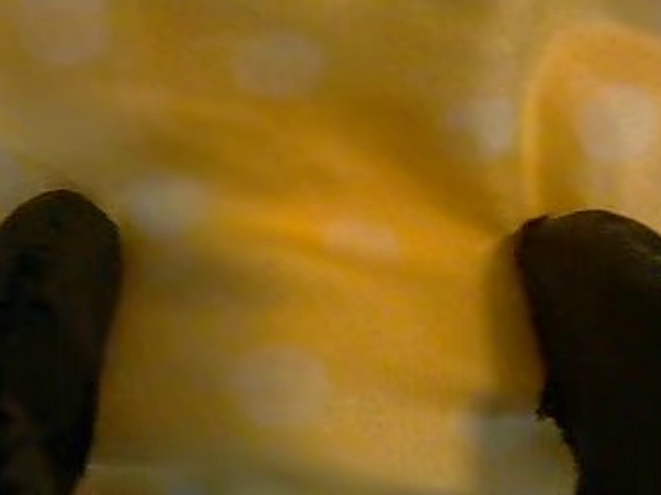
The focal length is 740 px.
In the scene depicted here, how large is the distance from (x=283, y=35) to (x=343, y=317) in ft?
0.12

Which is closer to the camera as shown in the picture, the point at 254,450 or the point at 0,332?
the point at 0,332

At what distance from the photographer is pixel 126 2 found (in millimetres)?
83

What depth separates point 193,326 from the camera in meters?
0.10

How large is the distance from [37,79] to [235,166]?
0.090ft

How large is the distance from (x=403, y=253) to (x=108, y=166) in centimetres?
4.1

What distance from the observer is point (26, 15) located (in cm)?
8.3

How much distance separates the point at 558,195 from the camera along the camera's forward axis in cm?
10.2

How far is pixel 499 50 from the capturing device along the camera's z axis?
8.9 cm

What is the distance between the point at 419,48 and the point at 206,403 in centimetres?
5.3

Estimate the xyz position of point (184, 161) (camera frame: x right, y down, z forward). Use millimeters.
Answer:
(-19, -11, 94)

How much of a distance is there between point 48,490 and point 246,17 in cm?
5.5

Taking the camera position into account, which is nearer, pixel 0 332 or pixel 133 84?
pixel 0 332

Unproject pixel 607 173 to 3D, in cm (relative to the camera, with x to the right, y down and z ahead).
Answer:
(3.6, -1.0, 10.1)

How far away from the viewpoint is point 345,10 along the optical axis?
8.6 cm

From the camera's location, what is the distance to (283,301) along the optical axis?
0.320ft

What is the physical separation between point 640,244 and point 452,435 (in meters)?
0.03

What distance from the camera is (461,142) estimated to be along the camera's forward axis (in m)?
0.10

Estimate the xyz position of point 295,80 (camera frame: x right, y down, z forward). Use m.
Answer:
(-0.004, -0.021, 0.091)

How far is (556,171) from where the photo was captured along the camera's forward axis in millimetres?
100

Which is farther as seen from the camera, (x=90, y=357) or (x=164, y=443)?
(x=164, y=443)
